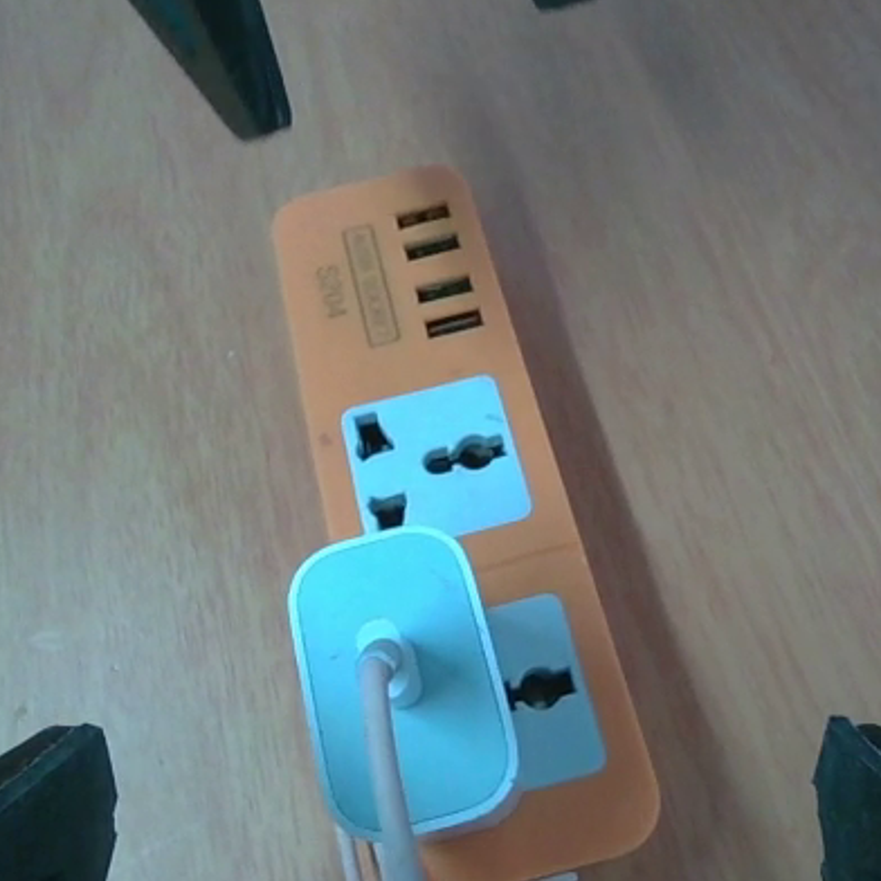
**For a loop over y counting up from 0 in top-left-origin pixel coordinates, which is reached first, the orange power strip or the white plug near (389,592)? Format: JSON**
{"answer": "the orange power strip"}

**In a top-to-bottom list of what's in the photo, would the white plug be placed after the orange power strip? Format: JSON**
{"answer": "yes"}

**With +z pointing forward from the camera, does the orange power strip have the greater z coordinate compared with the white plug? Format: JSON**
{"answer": "yes"}

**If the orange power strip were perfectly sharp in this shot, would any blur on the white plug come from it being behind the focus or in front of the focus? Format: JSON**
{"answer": "in front of the focus"}

